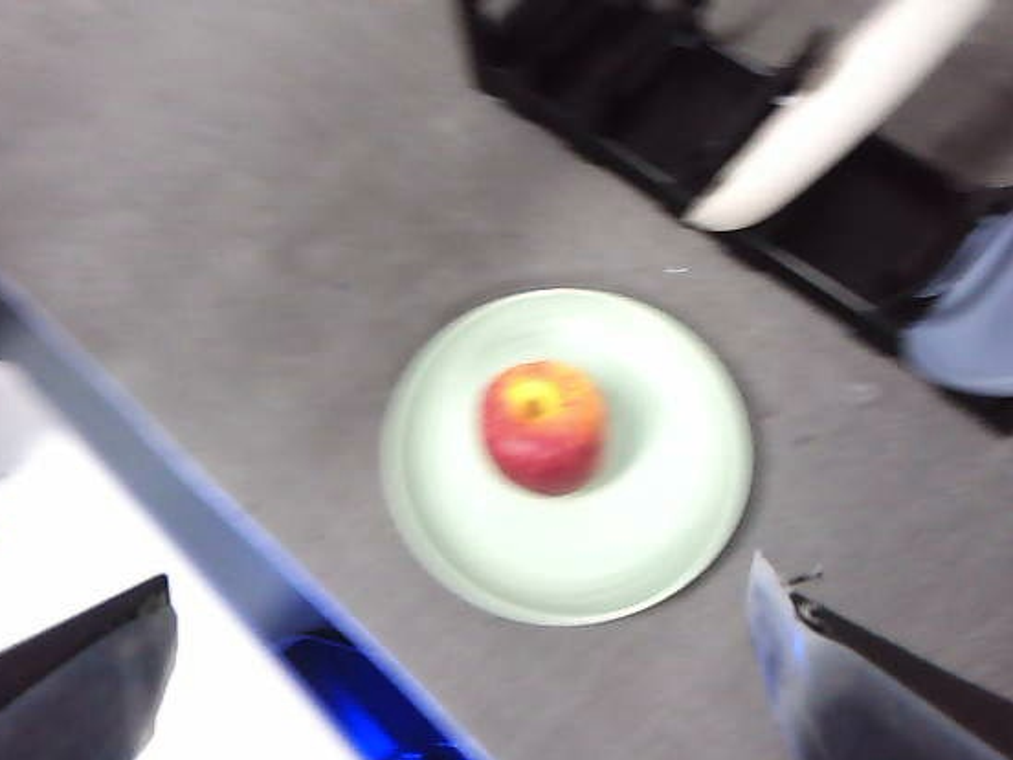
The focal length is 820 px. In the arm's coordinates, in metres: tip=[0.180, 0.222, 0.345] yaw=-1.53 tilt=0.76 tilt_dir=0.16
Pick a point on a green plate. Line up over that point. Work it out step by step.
Green plate: at (601, 551)
Where the gripper would land: (530, 722)
Error right in the image ≈ 0.042 m
Error up in the image ≈ 0.089 m
Image right, in the arm's axes = (cos(yaw), sin(yaw)) = (cos(-1.53), sin(-1.53)) = (0.041, -0.999)
Image up, in the arm's axes = (-sin(yaw), cos(yaw)) = (0.999, 0.041)
Move = error right × image right + error up × image up = 0.042 × (0.041, -0.999) + 0.089 × (0.999, 0.041) = (0.091, -0.038) m
New position = tip + move = (0.180, 0.222) + (0.091, -0.038) = (0.271, 0.184) m
Length of the move = √(0.091² + (-0.038)²) = 0.099 m
Already lined up (within 0.02 m)? 0.099 ≥ 0.02, so no
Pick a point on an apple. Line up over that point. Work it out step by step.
Apple: at (544, 412)
Where the gripper would land: (530, 722)
Error right in the image ≈ 0.012 m
Error up in the image ≈ 0.148 m
Image right, in the arm's axes = (cos(yaw), sin(yaw)) = (cos(-1.53), sin(-1.53)) = (0.041, -0.999)
Image up, in the arm's axes = (-sin(yaw), cos(yaw)) = (0.999, 0.041)
Move = error right × image right + error up × image up = 0.012 × (0.041, -0.999) + 0.148 × (0.999, 0.041) = (0.148, -0.006) m
New position = tip + move = (0.180, 0.222) + (0.148, -0.006) = (0.328, 0.216) m
Length of the move = √(0.148² + (-0.006)²) = 0.148 m
Already lined up (within 0.02 m)? 0.148 ≥ 0.02, so no
